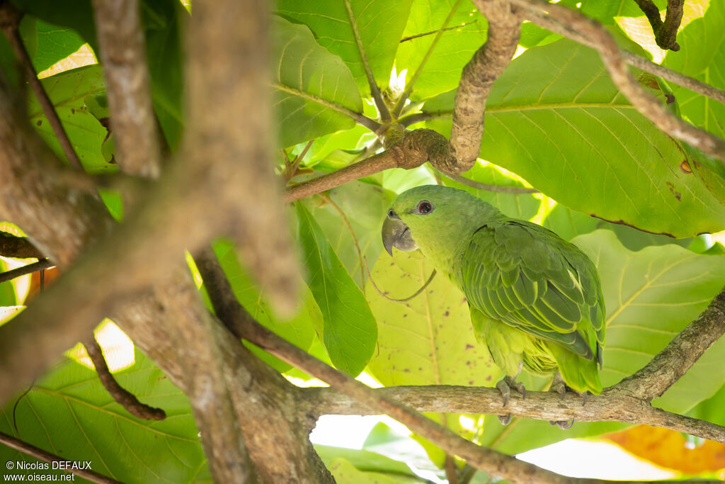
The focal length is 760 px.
The depth of the large green leaf at pixel <425, 333> is 63.0 centimetres.
